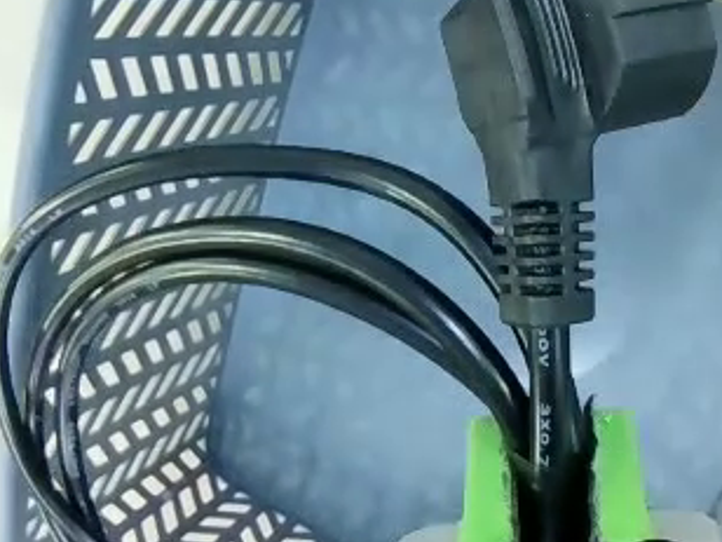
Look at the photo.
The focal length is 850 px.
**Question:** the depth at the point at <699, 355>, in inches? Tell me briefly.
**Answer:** The range from the camera to the point at <699, 355> is 10.8 inches.

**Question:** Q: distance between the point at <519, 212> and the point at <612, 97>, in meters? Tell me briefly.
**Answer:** distance from the point at <519, 212> to the point at <612, 97> is roughly 0.021 meters

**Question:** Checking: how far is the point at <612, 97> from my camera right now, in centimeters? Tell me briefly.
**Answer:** The estimated depth of the point at <612, 97> from the camera is 11.1 centimeters.

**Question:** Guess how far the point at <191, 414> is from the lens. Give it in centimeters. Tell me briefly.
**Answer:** The distance from the camera to the point at <191, 414> is 34.7 centimeters.

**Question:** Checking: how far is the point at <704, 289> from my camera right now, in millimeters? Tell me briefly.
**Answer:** The point at <704, 289> is at a depth of 268 millimeters.

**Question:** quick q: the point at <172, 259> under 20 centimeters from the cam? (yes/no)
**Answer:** yes

